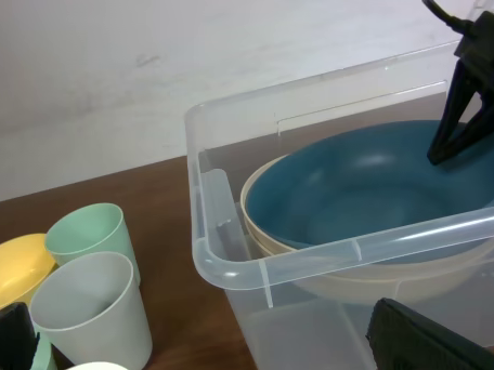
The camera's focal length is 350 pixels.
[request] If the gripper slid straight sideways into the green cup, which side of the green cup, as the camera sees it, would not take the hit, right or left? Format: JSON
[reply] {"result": "left"}
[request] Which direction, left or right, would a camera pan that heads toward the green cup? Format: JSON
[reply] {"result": "left"}
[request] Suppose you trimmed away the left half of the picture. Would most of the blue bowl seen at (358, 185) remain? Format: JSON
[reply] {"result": "yes"}
